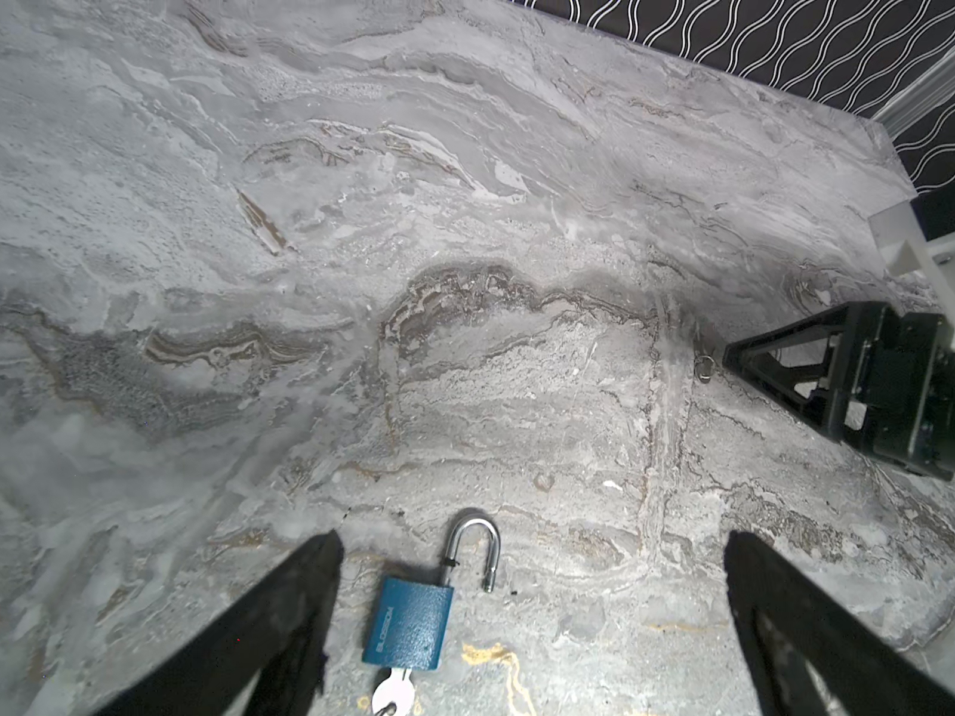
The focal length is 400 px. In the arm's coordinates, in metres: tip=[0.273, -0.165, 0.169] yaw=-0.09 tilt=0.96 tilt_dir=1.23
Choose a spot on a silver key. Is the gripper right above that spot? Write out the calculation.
Silver key: pixel (394, 691)
Spot straight below the gripper: (442, 554)
Offset right in the image: about -0.018 m
Offset up in the image: about -0.057 m
Image right, in the arm's axes = (cos(yaw), sin(yaw)) = (cos(-0.09), sin(-0.09)) = (0.996, -0.090)
Image up, in the arm's axes = (-sin(yaw), cos(yaw)) = (0.090, 0.996)
Move = offset right * image right + offset up * image up = -0.018 * (0.996, -0.090) + (-0.057) * (0.090, 0.996) = (-0.023, -0.055) m
Goal = tip + move = (0.273, -0.165) + (-0.023, -0.055) = (0.250, -0.220) m
Distance to move = sqrt((-0.023)^2 + (-0.055)^2) = 0.060 m
Lined up (within 0.02 m)? 0.060 >= 0.02, so no
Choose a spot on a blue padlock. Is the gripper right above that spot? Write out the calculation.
Blue padlock: pixel (410, 619)
Spot straight below the gripper: (442, 554)
Offset right in the image: about -0.015 m
Offset up in the image: about -0.026 m
Image right, in the arm's axes = (cos(yaw), sin(yaw)) = (cos(-0.09), sin(-0.09)) = (0.996, -0.090)
Image up, in the arm's axes = (-sin(yaw), cos(yaw)) = (0.090, 0.996)
Move = offset right * image right + offset up * image up = -0.015 * (0.996, -0.090) + (-0.026) * (0.090, 0.996) = (-0.017, -0.025) m
Goal = tip + move = (0.273, -0.165) + (-0.017, -0.025) = (0.256, -0.190) m
Distance to move = sqrt((-0.017)^2 + (-0.025)^2) = 0.030 m
Lined up (within 0.02 m)? 0.030 >= 0.02, so no
